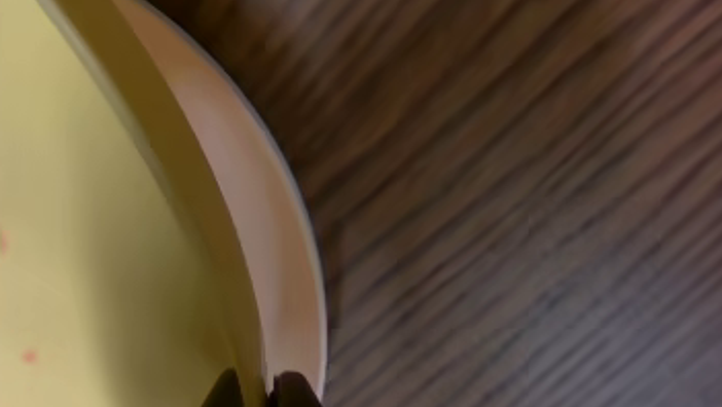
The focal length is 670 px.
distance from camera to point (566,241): 6.9 in
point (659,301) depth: 7.2 in
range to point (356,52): 6.3 in
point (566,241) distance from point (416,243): 1.5 in
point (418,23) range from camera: 6.2 in
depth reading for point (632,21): 6.3 in
